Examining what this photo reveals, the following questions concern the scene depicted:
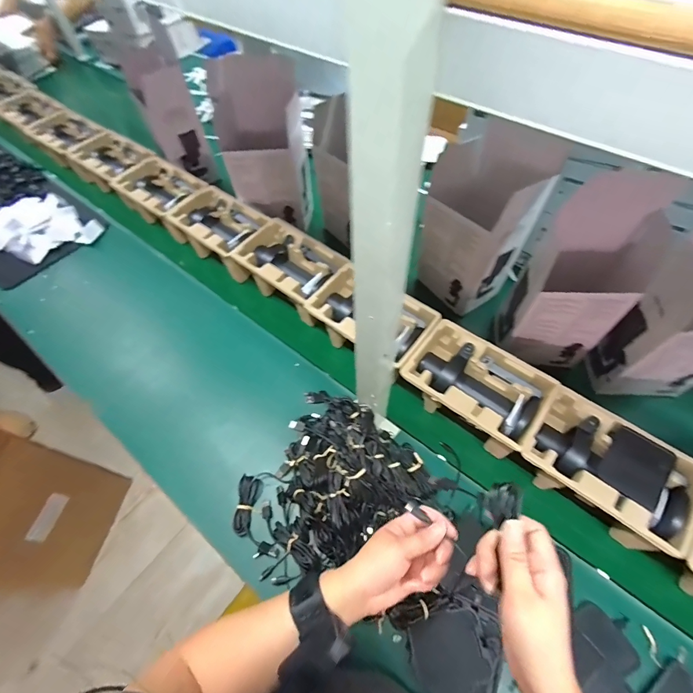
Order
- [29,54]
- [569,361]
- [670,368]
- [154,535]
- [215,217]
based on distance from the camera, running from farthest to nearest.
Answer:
[29,54] > [154,535] > [215,217] > [569,361] > [670,368]

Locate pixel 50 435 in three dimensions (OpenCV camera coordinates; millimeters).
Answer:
(-1260, 378, 1557)

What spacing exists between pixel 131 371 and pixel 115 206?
2.013ft

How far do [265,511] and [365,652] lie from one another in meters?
0.241

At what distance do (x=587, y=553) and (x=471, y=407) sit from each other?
30.2 cm

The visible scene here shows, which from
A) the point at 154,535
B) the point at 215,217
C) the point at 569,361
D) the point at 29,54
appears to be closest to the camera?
the point at 569,361

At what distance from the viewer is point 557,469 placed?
0.560 m

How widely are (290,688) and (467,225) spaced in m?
0.656

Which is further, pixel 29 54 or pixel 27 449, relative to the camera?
pixel 29 54

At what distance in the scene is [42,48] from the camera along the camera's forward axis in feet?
4.700

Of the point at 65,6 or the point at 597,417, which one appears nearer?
the point at 597,417

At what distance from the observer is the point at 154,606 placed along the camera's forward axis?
46.55 inches

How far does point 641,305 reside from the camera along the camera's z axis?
1.882 feet

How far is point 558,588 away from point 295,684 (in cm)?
23.1

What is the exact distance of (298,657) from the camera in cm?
32.5

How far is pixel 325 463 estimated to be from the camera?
0.568 meters

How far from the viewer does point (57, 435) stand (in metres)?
1.582

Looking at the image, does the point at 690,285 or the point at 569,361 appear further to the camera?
the point at 569,361

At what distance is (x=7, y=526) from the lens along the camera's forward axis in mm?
918

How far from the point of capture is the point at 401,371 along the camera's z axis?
2.071 feet

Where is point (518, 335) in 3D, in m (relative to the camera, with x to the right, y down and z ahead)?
(0.312, -0.019, 0.662)

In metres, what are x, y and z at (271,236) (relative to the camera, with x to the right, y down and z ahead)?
(-0.168, -0.248, 0.822)

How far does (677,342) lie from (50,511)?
4.854 feet
